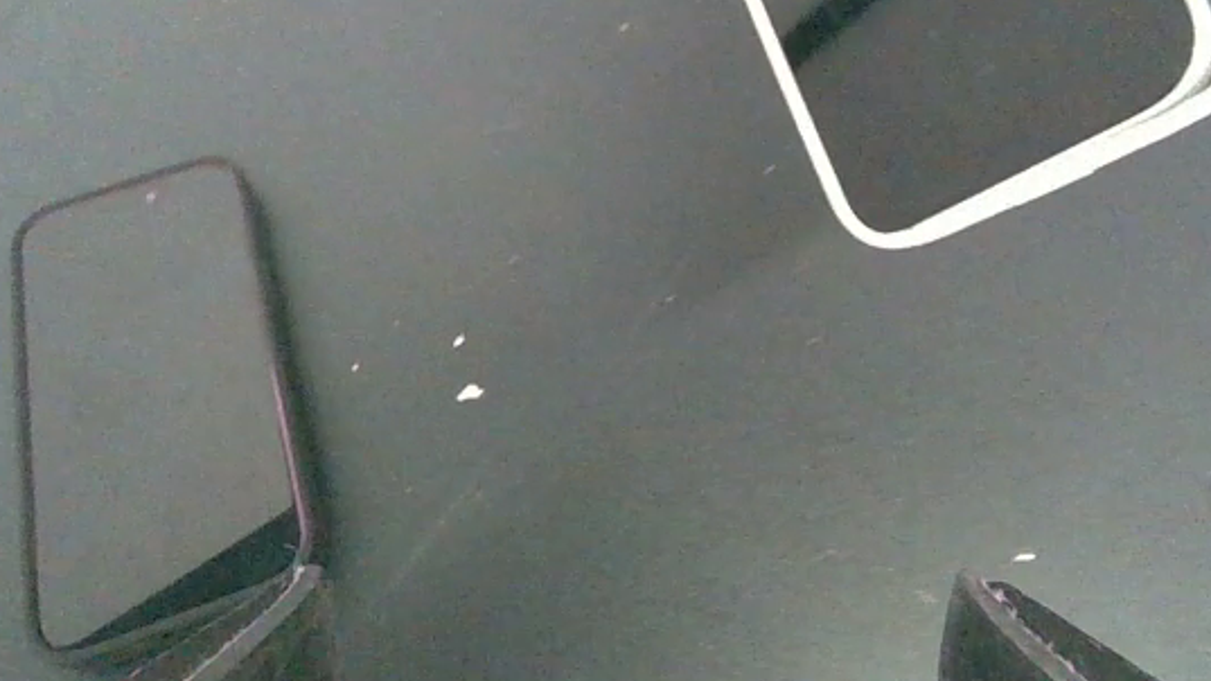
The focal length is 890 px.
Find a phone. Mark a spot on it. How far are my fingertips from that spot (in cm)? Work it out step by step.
Where the fingertips would meet: at (642, 630), depth ≈ 9.6 cm
Phone: at (165, 497), depth ≈ 23.6 cm
Ahead = object depth − fingertip depth = 23.6 − 9.6 = 14.0 cm
Right of the fingertips ≈ -12.7 cm
Down from the fingertips ≈ 1.3 cm
Total distance = √(ahead² + right² + down²) = √(14.0² + (-12.7)² + 1.3²) = 18.9 cm
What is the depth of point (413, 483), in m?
0.247
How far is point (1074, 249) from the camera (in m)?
0.278
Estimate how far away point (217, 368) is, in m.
0.254
